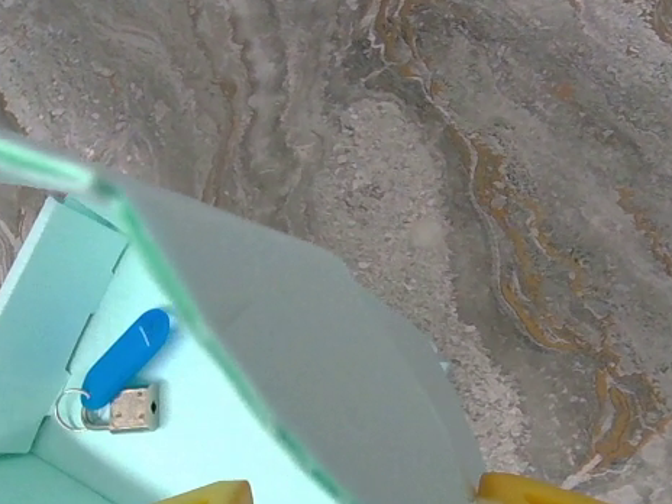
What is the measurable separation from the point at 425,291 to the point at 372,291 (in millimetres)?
20

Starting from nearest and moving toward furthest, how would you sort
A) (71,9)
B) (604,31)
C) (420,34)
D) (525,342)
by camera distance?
(525,342) < (604,31) < (420,34) < (71,9)

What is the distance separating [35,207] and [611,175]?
0.250 m

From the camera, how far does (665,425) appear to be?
0.174m

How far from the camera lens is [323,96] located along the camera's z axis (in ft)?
0.799

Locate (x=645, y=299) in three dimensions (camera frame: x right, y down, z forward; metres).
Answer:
(0.105, 0.016, 0.186)

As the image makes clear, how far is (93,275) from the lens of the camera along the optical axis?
0.236m

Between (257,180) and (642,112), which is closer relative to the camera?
(642,112)

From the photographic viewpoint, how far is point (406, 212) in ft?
0.718

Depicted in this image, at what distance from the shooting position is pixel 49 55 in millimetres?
295

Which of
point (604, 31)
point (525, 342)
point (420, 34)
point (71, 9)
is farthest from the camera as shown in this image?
point (71, 9)

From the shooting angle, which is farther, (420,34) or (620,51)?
(420,34)

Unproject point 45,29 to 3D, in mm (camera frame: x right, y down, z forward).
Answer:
(-148, -113, 301)

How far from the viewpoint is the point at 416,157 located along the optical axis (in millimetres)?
224

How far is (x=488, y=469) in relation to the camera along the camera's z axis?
0.184 meters

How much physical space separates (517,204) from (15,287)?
0.185 meters

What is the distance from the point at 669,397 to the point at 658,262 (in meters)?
0.045

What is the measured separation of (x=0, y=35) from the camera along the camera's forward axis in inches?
12.17

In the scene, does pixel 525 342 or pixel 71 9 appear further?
pixel 71 9

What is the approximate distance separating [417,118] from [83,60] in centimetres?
17.2

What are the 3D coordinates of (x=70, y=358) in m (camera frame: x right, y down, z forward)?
(-0.112, 0.045, 0.240)

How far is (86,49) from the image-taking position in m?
0.289

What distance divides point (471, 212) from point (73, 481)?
18.9 cm
